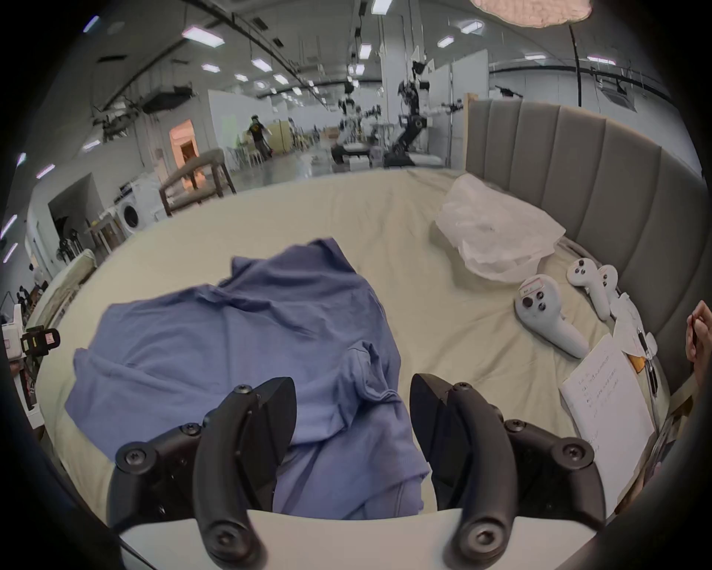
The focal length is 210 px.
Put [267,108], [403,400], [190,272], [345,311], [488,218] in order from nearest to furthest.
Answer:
[403,400] < [345,311] < [488,218] < [190,272] < [267,108]

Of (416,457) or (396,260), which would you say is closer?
(416,457)

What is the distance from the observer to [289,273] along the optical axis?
0.281 m

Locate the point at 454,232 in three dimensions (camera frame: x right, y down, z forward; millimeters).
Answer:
(163, -88, 318)

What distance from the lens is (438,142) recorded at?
115.74 inches

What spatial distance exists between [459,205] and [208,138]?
312.80 inches

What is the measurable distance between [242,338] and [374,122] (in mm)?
4048

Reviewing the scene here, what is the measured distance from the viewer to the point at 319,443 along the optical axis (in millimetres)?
147

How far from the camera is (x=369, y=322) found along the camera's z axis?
23.9 centimetres

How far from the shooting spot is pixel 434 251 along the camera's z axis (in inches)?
13.80

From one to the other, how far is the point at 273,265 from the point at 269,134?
767.8cm

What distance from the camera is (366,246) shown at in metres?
0.374

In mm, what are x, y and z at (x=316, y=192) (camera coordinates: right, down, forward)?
(-131, -306, 643)

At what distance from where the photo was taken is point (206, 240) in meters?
0.469

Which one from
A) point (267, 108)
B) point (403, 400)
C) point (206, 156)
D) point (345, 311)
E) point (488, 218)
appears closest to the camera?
point (403, 400)

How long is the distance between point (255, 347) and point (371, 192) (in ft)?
1.768

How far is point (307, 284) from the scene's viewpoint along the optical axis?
11.08 inches

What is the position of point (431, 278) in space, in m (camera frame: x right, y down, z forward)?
(0.112, -0.010, 0.300)

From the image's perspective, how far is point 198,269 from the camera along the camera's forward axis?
0.368m

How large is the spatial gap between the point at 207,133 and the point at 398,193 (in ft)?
25.344

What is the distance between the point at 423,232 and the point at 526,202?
44.9 cm

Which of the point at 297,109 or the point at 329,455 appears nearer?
the point at 329,455

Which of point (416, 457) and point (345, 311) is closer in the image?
point (416, 457)
